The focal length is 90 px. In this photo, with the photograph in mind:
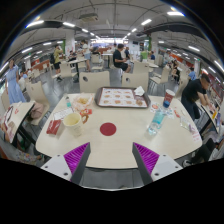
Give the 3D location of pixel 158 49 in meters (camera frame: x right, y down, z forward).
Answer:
(3.726, -5.029, 4.911)

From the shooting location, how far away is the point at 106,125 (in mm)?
492

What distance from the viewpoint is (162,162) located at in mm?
73

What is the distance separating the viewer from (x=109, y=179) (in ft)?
2.847

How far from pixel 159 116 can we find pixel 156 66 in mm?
2445

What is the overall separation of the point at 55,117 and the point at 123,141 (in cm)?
47.8

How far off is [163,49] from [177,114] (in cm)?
770.2

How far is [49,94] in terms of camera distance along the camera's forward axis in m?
2.235

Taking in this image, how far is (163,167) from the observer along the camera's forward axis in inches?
2.50

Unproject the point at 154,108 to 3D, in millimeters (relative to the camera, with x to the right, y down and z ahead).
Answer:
(322, -23, 617)

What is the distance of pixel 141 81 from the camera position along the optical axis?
0.922 metres

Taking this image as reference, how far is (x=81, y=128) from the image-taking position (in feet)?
1.343

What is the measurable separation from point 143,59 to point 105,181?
2.979 metres

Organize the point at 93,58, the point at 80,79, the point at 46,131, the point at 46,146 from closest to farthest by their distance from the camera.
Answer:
1. the point at 46,146
2. the point at 46,131
3. the point at 80,79
4. the point at 93,58

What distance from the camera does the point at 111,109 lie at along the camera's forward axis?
600 mm

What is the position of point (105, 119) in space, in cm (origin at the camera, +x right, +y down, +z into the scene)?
(-4.3, 4.8, 52.9)

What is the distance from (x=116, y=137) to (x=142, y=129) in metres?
0.159

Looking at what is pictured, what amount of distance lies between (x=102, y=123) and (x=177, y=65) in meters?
5.193

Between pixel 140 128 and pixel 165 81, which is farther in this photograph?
pixel 165 81

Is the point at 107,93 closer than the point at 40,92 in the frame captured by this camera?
Yes

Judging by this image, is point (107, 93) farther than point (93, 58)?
No

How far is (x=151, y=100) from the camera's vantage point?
69.5cm

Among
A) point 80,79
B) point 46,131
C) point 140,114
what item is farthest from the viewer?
point 80,79
